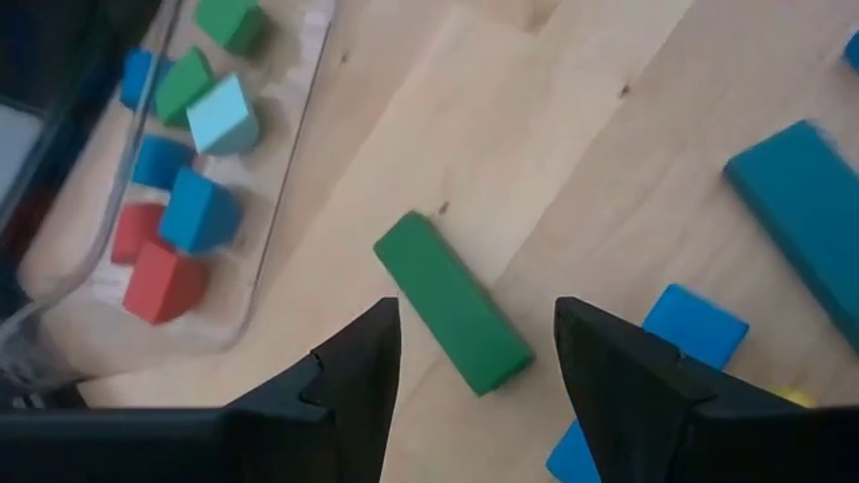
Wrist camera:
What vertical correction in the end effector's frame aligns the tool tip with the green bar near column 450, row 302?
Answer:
It's 2.4 cm down.
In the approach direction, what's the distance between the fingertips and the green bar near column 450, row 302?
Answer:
Something like 5.6 cm.
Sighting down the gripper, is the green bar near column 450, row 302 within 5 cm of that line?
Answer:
yes
